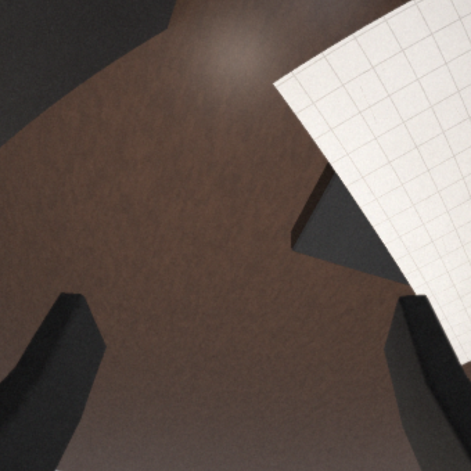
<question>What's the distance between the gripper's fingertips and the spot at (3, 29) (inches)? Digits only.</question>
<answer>11.3</answer>
